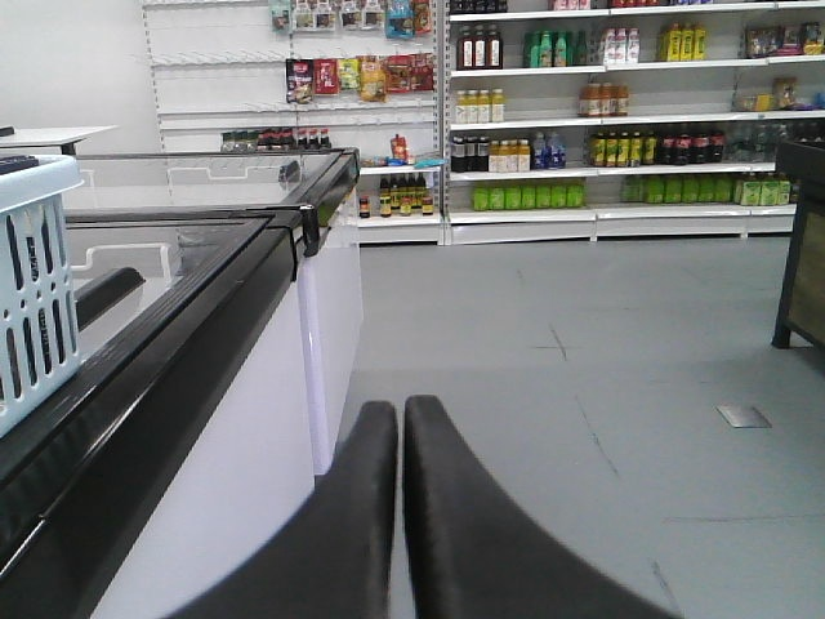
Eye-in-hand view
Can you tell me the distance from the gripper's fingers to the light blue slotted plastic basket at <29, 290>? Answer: about 13.8 inches
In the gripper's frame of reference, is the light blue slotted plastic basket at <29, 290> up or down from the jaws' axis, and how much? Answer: 3.0 inches down
